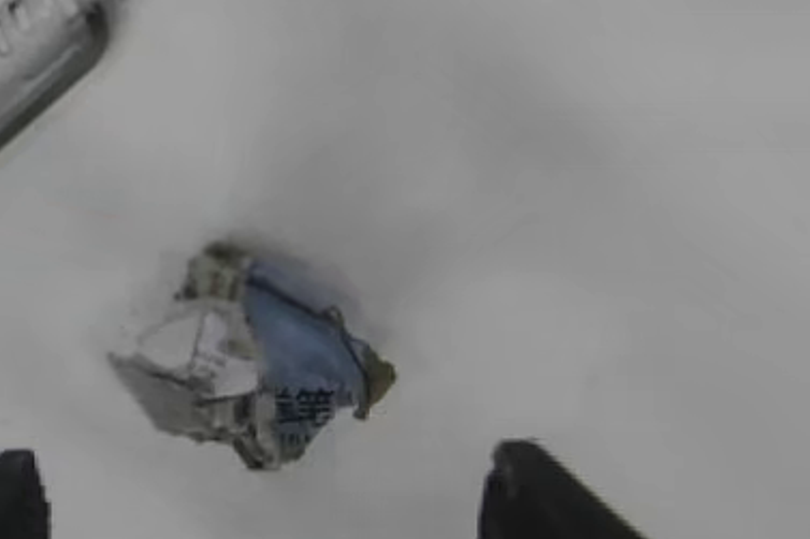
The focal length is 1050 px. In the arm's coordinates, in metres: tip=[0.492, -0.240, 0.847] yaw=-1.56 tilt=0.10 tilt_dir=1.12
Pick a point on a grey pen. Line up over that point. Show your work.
Grey pen: pixel (44, 37)
Spot straight below the gripper: (276, 307)
Gap right in the image ≈ -0.036 m
Gap up in the image ≈ 0.040 m
Image right, in the arm's axes = (cos(yaw), sin(yaw)) = (cos(-1.56), sin(-1.56)) = (0.011, -1.000)
Image up, in the arm's axes = (-sin(yaw), cos(yaw)) = (1.000, 0.011)
Move = gap right × image right + gap up × image up = -0.036 × (0.011, -1.000) + 0.040 × (1.000, 0.011) = (0.040, 0.036) m
Target = tip + move = (0.492, -0.240) + (0.040, 0.036) = (0.532, -0.204) m
Length of the move = √(0.040² + 0.036²) = 0.054 m
Already lined up (within 0.02 m)? 0.054 ≥ 0.02, so no
